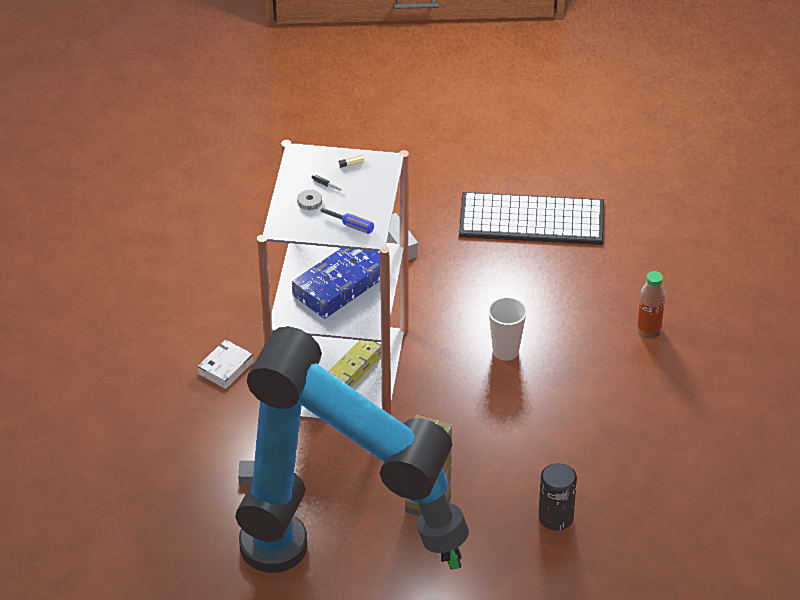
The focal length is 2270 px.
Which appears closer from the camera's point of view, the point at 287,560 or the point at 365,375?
the point at 287,560

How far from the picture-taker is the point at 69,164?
4.920 m

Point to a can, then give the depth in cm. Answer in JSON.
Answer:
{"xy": [557, 496], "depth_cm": 412.8}

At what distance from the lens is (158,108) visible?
5050mm

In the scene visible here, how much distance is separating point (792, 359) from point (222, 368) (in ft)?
3.710

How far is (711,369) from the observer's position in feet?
14.722

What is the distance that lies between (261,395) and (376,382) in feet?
2.246

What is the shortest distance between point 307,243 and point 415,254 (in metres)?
0.676

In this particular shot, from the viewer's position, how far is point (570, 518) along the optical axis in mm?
4190

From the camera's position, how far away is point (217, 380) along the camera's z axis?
445.3 cm

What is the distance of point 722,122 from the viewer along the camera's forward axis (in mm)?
5010

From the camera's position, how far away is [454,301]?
4622 mm

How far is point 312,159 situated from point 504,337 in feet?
1.806

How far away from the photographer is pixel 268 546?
411.8 centimetres

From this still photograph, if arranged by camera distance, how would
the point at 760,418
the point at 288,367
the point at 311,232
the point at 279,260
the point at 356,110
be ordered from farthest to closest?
the point at 356,110, the point at 279,260, the point at 760,418, the point at 311,232, the point at 288,367

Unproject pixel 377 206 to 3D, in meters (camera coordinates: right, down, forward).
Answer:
(-0.041, -0.170, 4.123)

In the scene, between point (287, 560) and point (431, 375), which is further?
point (431, 375)

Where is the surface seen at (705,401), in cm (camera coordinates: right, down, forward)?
(59.7, 19.8, 442.7)

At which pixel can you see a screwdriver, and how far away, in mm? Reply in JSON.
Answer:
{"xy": [352, 221], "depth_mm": 4064}
